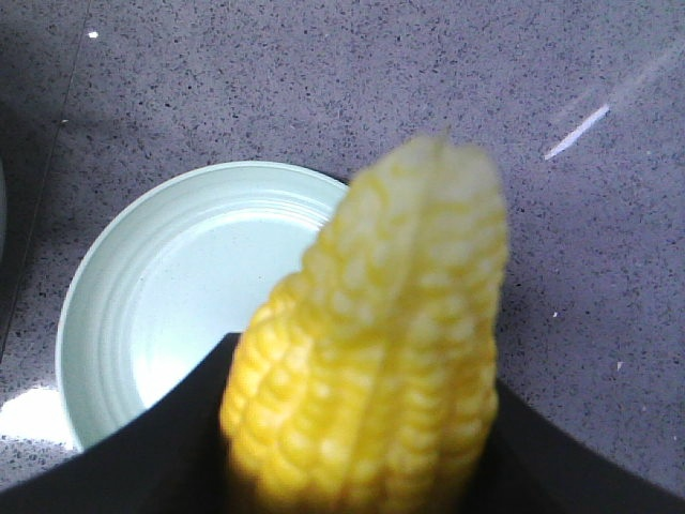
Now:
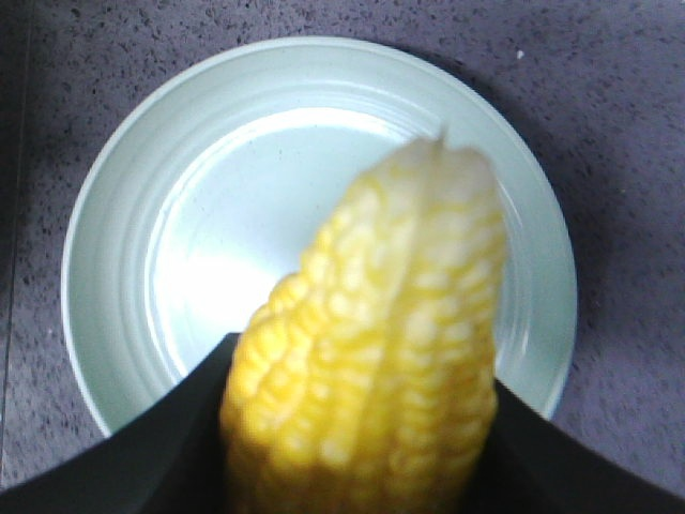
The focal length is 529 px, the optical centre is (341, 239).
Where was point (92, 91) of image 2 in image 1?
[95, 192]
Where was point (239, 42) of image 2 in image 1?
[209, 163]
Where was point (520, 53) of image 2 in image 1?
hidden
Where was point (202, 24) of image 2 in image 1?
[183, 150]
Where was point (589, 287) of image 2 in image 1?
hidden
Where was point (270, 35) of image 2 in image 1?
[231, 160]
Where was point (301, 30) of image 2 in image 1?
[253, 158]
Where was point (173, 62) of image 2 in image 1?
[159, 175]
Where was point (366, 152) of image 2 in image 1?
[296, 240]
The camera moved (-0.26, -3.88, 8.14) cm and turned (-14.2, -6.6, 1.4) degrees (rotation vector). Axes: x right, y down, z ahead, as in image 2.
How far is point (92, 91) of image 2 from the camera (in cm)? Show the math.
Match in image 1: (95, 192)
Lens distortion: small
Without the rotation = (95, 192) rotated by (14.2, 6.6, -1.4) degrees = (153, 65)
Parallax in x = 153 - 92 = 61 px
Pixels from centre = 153 - 341 = -188 px
Depth = (focal length * move right - pixels from centre * move ahead) / parallax = (529 * (-0.26) - (-188) * 8.14) / 61 = (-137.54 - (-1530.32)) / 61 = 1392.78 / 61 = 22.8 cm
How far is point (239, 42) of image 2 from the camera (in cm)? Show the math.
Match in image 1: (209, 163)
Lens distortion: small
Without the rotation = (209, 163) rotated by (14.2, 6.6, -1.4) degrees = (262, 27)
Parallax in x = 262 - 239 = 23 px
Pixels from centre = 262 - 341 = -79 px
Depth = (focal length * move right - pixels from centre * move ahead) / parallax = (529 * (-0.26) - (-79) * 8.14) / 23 = (-137.54 - (-643.06)) / 23 = 505.52 / 23 = 22.0 cm
